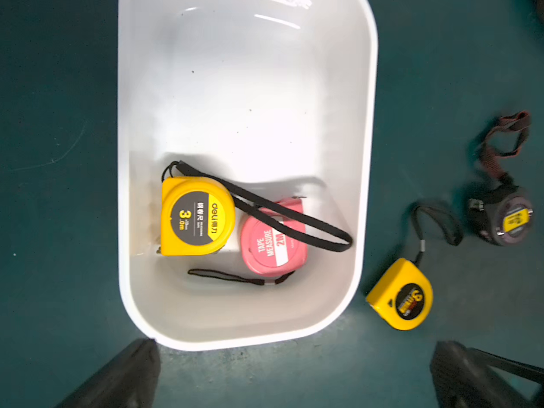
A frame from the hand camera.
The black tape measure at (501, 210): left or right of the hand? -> Right
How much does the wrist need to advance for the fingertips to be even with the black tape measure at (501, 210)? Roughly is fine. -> 20 centimetres
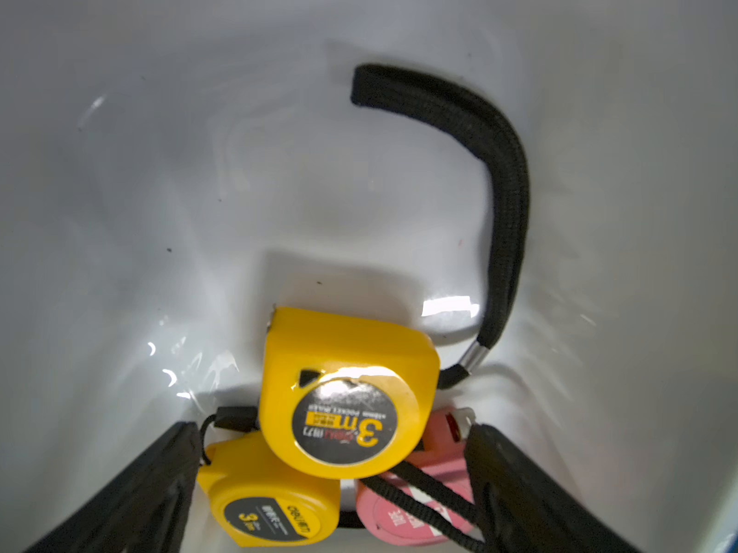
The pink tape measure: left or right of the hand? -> Right
